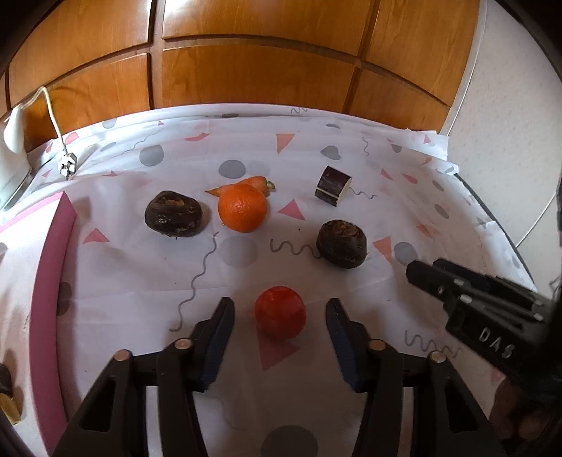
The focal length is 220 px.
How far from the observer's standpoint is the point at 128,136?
0.252 m

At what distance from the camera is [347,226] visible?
0.166 m

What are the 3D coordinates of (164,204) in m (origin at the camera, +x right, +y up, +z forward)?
(-0.084, 0.030, 0.141)

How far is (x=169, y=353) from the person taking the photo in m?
0.067

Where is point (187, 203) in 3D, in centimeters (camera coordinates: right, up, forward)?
(-7.0, 3.2, 15.3)

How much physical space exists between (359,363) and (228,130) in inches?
12.83

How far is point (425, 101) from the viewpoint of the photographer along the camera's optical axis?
0.382 meters

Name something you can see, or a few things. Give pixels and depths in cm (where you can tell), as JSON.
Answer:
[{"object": "carrot", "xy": [259, 183]}, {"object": "orange", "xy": [242, 208], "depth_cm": 15.4}, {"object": "pink-rimmed tray", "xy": [52, 281]}, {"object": "dark round fruit", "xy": [341, 243], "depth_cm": 15.6}, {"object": "small red fruit", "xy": [280, 311], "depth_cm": 11.2}]

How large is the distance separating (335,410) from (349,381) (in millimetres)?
49

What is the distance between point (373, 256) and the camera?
0.177m

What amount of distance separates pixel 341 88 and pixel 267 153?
26.7cm

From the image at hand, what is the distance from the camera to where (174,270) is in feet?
0.450

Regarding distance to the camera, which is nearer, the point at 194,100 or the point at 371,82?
the point at 194,100

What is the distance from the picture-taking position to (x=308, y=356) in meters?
0.116

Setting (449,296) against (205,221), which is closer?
(449,296)

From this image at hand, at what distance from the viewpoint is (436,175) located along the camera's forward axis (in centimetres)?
35.0

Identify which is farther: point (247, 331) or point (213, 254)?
point (213, 254)

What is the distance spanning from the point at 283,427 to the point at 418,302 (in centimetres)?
14.2
